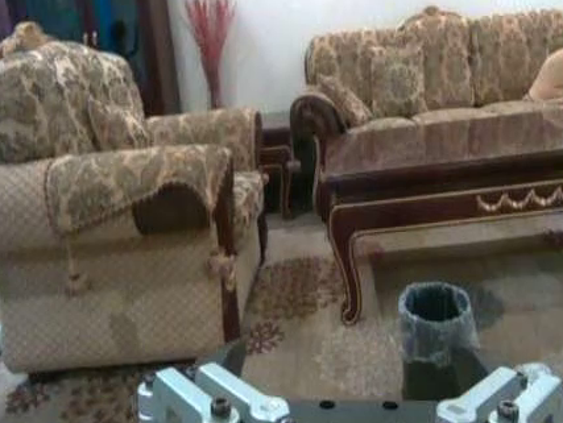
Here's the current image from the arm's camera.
The camera is separated from point (234, 30) by three hundred fifty-five centimetres.
The photo places point (288, 301) at a depth of two hundred five centimetres.
The range from the camera to point (182, 220) is one hundred forty-six centimetres.
Point (442, 214) sits one hundred sixty-five centimetres from the camera.
The distance from the camera to point (302, 171) is two hundred ninety-two centimetres.
The range from the camera to point (306, 162) is two hundred ninety centimetres.
